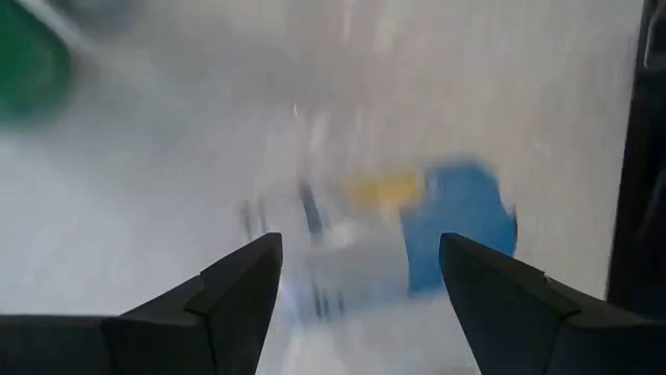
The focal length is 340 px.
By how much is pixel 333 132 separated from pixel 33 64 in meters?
0.153

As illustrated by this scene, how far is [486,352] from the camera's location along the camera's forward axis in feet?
0.267

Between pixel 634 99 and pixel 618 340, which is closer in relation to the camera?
pixel 618 340

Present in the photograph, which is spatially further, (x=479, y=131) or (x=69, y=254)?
(x=479, y=131)

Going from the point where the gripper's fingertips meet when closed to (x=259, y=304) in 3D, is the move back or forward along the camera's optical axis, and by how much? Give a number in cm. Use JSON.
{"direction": "back", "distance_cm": 2.6}

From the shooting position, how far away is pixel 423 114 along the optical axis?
21.3 centimetres

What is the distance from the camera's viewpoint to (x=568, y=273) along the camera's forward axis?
0.224 meters

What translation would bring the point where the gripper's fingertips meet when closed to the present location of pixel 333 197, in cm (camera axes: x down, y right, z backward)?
(-1.5, -1.1, -9.1)

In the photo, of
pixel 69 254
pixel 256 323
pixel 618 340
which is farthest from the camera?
pixel 69 254

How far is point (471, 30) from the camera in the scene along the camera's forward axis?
223 mm

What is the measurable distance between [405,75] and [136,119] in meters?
0.160

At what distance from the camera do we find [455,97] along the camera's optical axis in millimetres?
218

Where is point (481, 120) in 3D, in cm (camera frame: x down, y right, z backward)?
(-4.6, 9.5, -22.0)

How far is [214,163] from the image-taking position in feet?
0.626

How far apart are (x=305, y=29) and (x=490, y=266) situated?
17.9 centimetres

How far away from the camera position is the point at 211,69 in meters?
0.194

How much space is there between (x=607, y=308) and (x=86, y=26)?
0.250 meters

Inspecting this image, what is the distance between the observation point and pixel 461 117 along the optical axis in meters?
0.218

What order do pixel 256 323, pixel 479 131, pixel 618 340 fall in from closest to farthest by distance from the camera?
pixel 618 340
pixel 256 323
pixel 479 131

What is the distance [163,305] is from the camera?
0.061m

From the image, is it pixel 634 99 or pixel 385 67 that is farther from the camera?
pixel 634 99

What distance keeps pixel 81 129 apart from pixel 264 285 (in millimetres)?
162

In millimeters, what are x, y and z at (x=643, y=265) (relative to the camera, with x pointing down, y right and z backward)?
(52, 216, -234)

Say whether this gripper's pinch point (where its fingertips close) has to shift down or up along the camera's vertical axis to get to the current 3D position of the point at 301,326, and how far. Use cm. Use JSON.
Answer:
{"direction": "down", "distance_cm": 5.9}

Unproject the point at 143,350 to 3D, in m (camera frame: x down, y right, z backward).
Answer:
(0.020, -0.024, -0.042)

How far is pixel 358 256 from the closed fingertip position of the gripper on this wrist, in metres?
0.094

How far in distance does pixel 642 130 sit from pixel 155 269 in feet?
1.083
